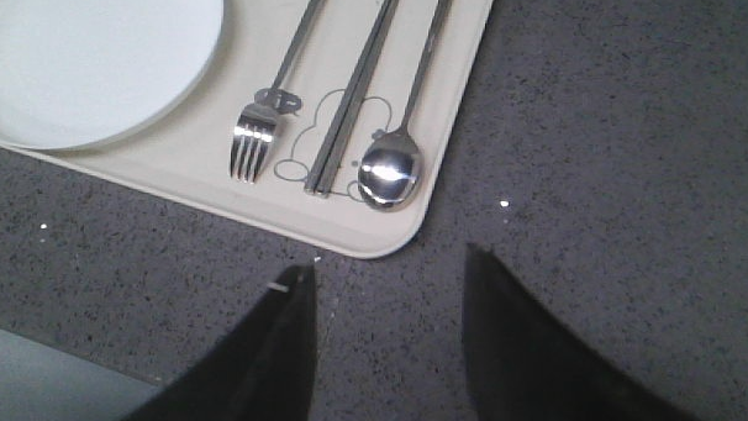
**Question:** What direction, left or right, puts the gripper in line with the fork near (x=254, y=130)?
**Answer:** Left, that's it.

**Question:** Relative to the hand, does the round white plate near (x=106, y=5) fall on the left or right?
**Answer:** Confirmed: left.

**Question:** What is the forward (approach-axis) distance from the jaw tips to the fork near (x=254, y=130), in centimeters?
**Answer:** Roughly 24.8 centimeters.

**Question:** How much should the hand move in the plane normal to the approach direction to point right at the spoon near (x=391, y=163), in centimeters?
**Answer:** Move the gripper 0.1 centimeters to the right and 6.6 centimeters down.

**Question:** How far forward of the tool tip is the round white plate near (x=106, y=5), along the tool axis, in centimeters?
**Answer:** Approx. 32.8 centimeters.

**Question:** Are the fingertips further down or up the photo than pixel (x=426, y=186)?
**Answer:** In the photo, the fingertips appear further down.

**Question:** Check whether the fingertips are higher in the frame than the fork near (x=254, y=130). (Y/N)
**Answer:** N.

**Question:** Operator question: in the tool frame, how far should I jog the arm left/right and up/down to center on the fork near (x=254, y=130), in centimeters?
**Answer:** The alignment correction needed for the fork near (x=254, y=130) in the gripper frame is 8.1 centimeters to the left and 5.3 centimeters down.

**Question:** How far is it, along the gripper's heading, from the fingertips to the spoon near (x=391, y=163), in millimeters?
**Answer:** Close to 229 millimeters.

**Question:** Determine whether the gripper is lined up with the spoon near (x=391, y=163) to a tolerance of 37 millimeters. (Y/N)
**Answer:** N.

